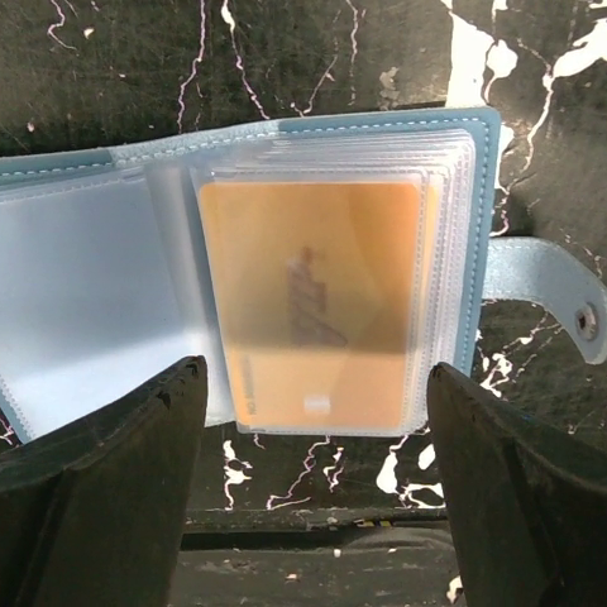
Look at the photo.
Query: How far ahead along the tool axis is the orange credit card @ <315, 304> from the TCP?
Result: The approach depth from the fingertips to the orange credit card @ <315, 304> is about 1.6cm.
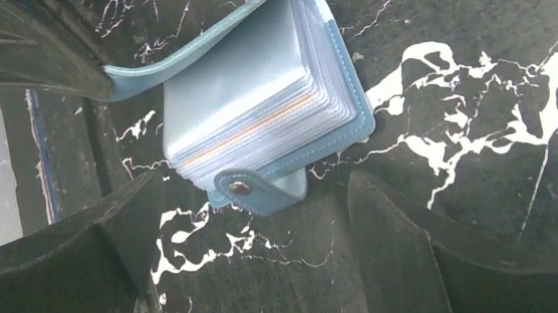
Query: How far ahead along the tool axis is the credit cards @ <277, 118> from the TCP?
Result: The approach depth from the fingertips to the credit cards @ <277, 118> is about 3.2cm.
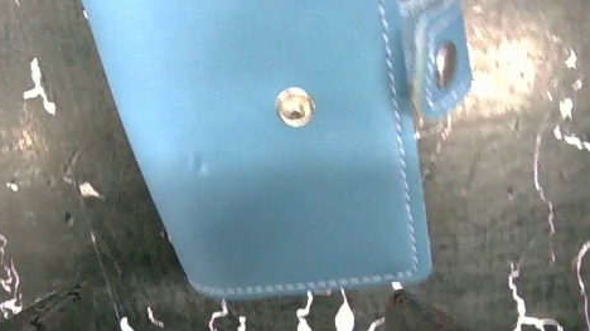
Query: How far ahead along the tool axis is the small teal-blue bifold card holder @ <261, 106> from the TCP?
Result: The approach depth from the fingertips to the small teal-blue bifold card holder @ <261, 106> is about 2.4cm.
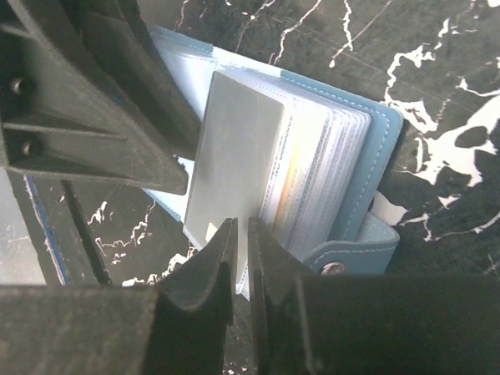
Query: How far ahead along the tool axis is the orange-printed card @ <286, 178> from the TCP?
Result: The approach depth from the fingertips to the orange-printed card @ <286, 178> is about 0.7cm.
